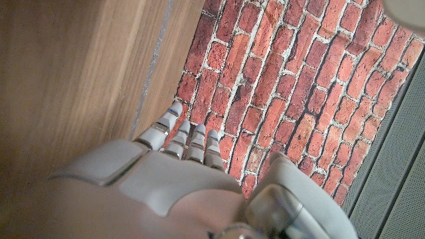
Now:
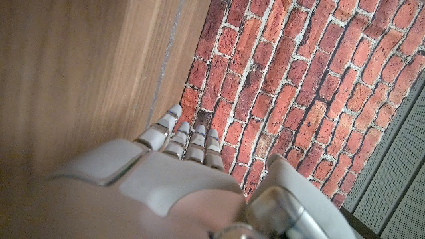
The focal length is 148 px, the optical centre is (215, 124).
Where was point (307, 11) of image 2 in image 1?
[293, 29]
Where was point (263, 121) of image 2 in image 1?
[254, 134]
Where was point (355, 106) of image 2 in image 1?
[343, 119]
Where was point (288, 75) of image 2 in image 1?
[277, 89]
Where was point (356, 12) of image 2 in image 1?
[339, 31]
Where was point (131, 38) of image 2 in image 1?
[104, 57]
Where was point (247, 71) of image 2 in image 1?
[237, 85]
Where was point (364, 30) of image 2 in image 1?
[346, 47]
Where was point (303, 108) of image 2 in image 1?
[293, 121]
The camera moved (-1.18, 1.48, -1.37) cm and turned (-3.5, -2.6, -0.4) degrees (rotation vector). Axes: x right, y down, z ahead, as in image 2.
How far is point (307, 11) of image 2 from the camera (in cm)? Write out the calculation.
Match in image 1: (293, 29)
Lens distortion: small, but non-square pixels can throw off triangulation
Depth by eye ≈ 50.8 cm
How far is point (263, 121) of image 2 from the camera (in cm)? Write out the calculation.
Match in image 1: (254, 134)
Lens distortion: small
Without the rotation = (254, 134) rotated by (3.5, 2.6, 0.4) degrees = (261, 125)
Shift in y = 125 − 121 = 4 px, too small to triangulate
Depth by eye ≈ 59.1 cm
